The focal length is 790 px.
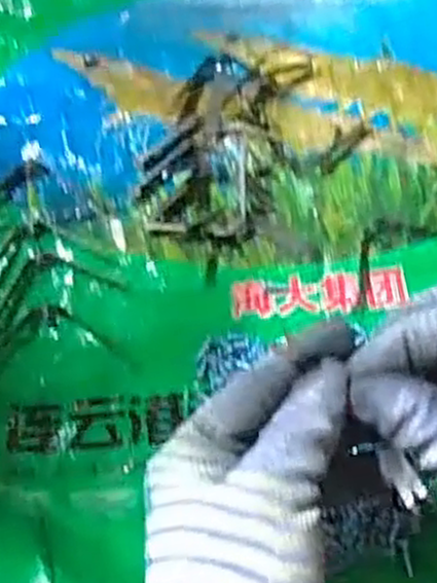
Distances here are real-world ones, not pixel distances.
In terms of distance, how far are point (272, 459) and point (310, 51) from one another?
0.310m

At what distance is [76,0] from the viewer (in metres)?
0.522

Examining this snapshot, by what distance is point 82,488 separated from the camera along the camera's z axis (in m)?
0.374

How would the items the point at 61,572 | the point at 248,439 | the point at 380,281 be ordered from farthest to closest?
the point at 380,281, the point at 61,572, the point at 248,439

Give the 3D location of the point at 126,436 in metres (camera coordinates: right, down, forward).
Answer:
(-0.044, 0.070, 0.392)

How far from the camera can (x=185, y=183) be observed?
454 mm

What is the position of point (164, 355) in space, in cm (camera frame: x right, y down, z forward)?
(-2.8, 3.2, 41.1)

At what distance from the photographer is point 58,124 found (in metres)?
0.479

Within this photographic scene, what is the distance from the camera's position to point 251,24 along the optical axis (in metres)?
0.504

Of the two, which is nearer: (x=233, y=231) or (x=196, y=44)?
(x=233, y=231)

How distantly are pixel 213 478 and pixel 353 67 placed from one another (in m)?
0.310

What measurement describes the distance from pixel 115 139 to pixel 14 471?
200 mm

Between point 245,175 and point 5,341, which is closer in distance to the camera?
point 5,341

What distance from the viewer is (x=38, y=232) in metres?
0.442

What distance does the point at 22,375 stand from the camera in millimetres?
403

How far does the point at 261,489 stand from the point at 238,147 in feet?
0.835

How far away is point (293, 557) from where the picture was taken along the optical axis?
245mm

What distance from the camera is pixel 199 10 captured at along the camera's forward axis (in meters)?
0.514

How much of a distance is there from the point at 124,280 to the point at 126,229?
32 millimetres

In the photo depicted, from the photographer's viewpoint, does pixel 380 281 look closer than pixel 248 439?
No

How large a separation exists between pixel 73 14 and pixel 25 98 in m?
0.074

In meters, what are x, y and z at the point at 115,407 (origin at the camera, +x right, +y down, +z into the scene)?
(-0.050, 0.057, 0.400)

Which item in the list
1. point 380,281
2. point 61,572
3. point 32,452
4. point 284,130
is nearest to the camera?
point 61,572
